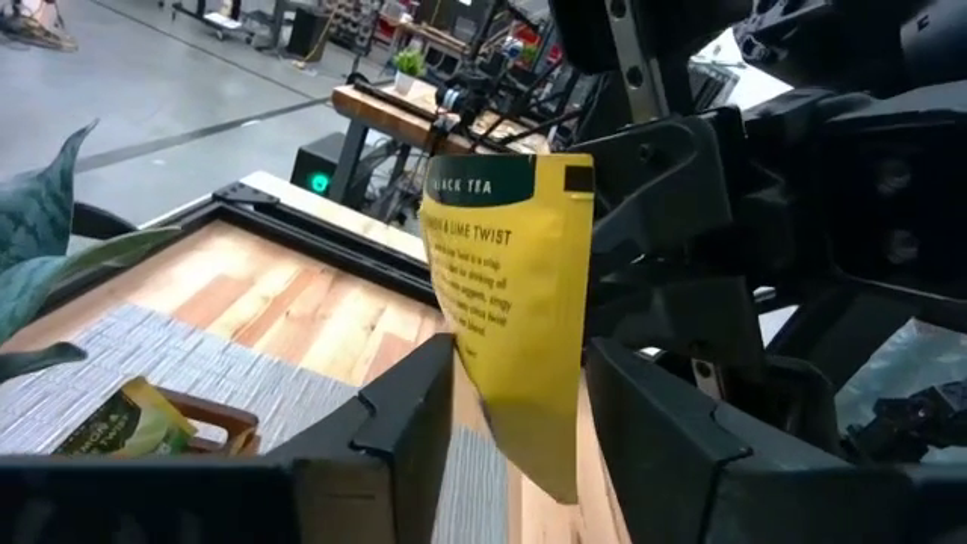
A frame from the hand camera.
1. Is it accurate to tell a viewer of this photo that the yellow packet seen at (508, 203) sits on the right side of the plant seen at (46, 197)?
Yes.
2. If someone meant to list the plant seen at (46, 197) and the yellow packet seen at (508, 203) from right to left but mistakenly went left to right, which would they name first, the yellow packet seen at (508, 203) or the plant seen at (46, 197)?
The plant.
